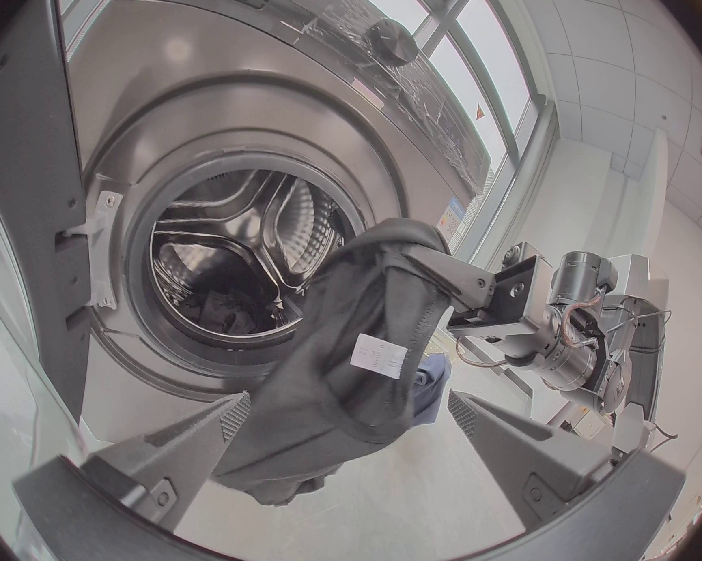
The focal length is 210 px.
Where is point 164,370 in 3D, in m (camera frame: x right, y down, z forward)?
(-0.265, 0.126, 0.221)

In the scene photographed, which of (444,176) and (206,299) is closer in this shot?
(444,176)

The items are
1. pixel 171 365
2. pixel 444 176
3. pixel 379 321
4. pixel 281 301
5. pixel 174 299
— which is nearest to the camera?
pixel 379 321

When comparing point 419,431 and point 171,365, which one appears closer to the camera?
point 171,365

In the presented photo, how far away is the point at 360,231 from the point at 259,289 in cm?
39.0

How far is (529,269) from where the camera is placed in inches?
4.40

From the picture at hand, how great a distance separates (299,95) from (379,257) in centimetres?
17.6

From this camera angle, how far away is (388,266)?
14.7cm

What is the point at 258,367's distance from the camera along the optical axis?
0.307 m

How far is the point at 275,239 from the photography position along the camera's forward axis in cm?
50.9

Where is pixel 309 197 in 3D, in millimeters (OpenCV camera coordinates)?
(-107, -215, 520)

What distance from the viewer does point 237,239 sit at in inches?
17.93

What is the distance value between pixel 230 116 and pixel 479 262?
2.100m

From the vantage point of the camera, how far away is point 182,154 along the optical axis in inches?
5.50

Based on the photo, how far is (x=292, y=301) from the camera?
0.560 meters

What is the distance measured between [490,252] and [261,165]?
6.953 ft

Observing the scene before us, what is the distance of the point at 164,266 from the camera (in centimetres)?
39.3
